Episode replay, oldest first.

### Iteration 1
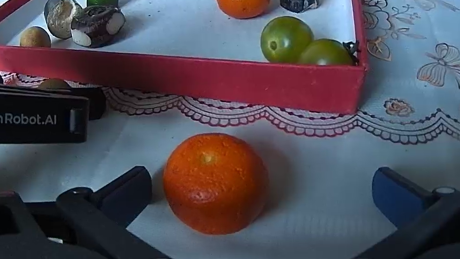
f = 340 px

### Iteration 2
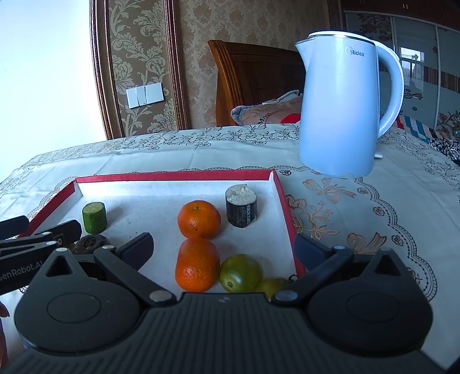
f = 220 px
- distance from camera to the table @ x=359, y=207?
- ~23.6 cm.
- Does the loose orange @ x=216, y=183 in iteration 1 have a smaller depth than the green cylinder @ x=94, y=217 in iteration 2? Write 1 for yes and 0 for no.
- 1
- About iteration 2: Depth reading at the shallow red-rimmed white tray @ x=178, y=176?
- ~28.4 cm.
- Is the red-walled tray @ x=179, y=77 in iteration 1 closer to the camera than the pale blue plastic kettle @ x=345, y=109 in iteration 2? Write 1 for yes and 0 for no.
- 1
